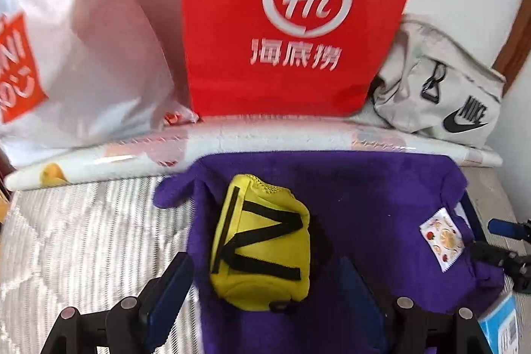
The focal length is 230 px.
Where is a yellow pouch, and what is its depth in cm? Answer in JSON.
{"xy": [261, 248], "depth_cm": 16.4}
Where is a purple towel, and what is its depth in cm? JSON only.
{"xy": [376, 204], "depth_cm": 23.1}
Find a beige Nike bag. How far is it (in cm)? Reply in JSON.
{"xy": [441, 102], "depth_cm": 24.4}
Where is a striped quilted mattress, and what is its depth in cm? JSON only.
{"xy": [82, 235], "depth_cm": 17.1}
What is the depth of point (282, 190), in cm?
19.4
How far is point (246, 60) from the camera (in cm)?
20.7
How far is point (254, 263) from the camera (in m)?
0.153
